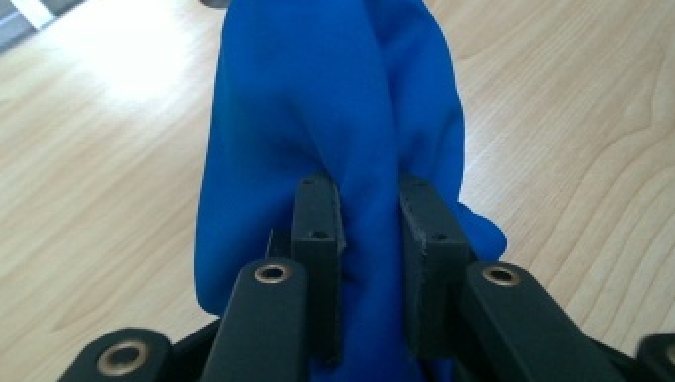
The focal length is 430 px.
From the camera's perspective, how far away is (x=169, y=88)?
281 millimetres

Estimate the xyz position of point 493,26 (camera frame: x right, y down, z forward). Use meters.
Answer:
(0.104, -0.110, 0.287)

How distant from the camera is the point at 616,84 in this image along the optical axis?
258 millimetres

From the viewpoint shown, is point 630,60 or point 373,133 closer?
point 373,133

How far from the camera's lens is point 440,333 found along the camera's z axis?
81 millimetres

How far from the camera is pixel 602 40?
0.275 metres

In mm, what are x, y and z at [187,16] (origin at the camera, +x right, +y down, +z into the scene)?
(-113, -130, 314)

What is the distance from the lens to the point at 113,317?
8.30 inches

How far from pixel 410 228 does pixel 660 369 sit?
0.042 meters

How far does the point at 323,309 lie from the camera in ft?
0.259

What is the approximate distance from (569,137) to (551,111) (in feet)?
0.063

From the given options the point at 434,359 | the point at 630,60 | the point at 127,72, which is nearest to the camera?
the point at 434,359

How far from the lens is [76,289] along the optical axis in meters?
0.219

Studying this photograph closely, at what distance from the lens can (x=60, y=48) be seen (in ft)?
1.009

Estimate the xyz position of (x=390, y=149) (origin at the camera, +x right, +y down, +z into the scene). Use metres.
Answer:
(0.012, -0.009, 0.096)

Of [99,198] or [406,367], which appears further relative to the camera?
[99,198]

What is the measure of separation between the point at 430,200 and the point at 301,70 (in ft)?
0.136

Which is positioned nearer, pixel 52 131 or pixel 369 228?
pixel 369 228

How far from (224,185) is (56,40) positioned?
27.9cm

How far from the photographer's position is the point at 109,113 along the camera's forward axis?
27.4 cm

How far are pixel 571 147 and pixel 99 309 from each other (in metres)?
0.264

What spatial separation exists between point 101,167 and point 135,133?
0.029 m

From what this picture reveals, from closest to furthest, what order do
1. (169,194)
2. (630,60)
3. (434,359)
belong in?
(434,359) < (169,194) < (630,60)
